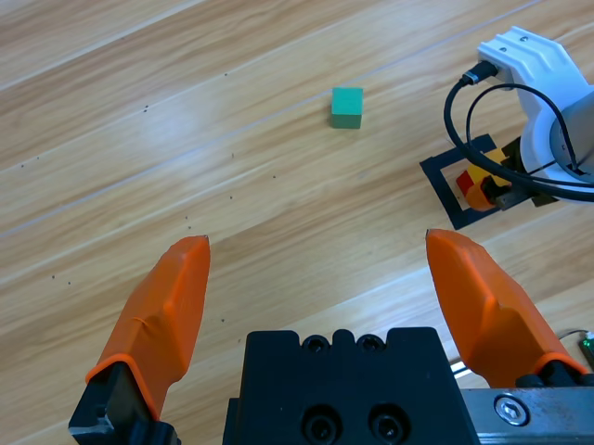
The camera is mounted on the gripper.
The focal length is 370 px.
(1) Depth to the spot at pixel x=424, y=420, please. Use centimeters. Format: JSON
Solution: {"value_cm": 6.3}
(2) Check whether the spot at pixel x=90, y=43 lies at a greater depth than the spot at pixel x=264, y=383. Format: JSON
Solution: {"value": true}
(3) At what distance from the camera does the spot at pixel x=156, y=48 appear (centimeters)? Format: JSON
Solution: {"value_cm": 58.4}
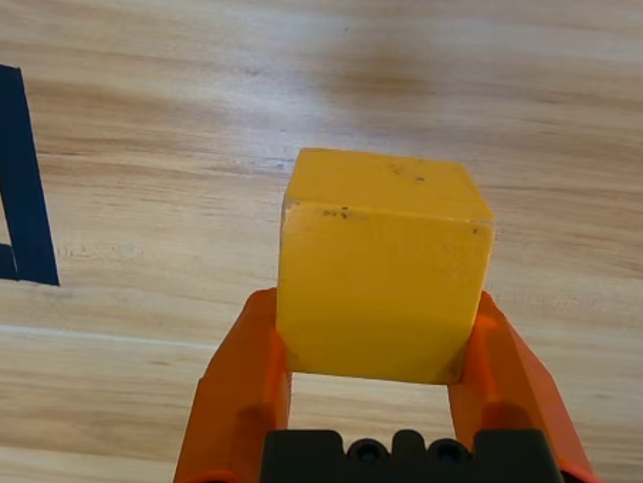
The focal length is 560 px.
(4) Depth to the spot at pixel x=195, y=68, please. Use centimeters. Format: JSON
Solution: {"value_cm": 22.5}
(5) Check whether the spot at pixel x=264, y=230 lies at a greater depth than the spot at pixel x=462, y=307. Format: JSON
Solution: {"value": true}
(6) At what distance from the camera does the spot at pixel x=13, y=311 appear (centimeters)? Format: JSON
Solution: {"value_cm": 28.6}
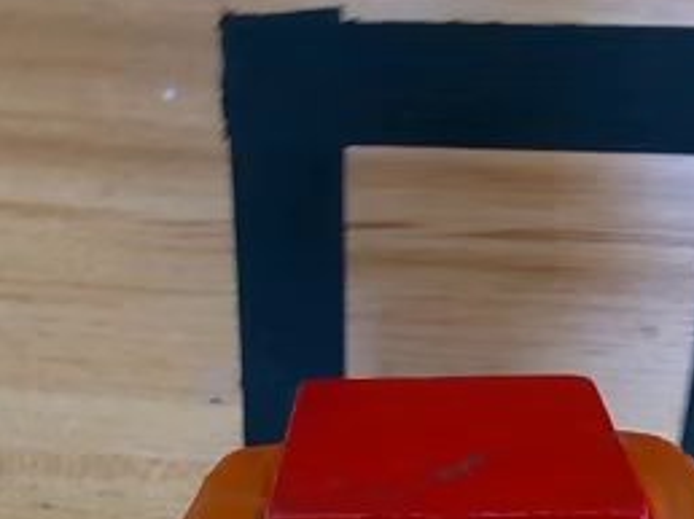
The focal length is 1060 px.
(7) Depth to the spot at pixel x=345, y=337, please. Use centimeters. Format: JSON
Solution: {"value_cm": 19.3}
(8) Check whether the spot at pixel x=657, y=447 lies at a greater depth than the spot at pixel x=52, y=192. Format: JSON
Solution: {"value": false}
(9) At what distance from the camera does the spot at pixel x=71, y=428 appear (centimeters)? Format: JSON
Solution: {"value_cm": 20.6}
